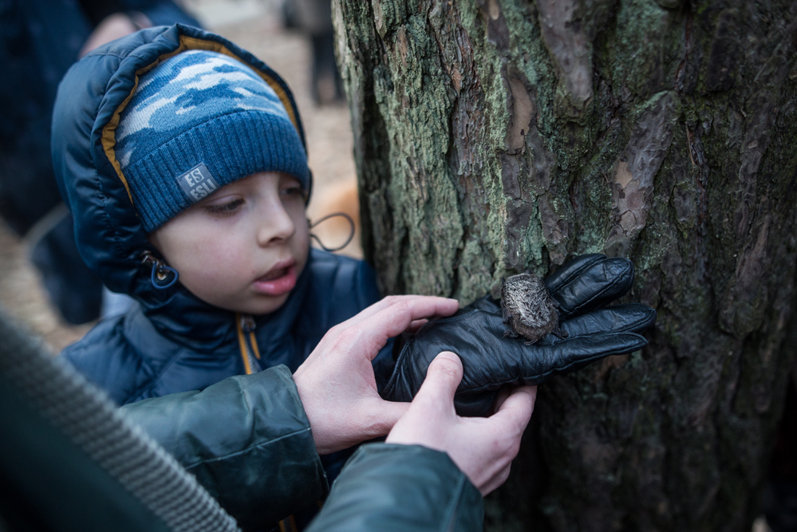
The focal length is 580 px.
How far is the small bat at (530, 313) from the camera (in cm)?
48.0
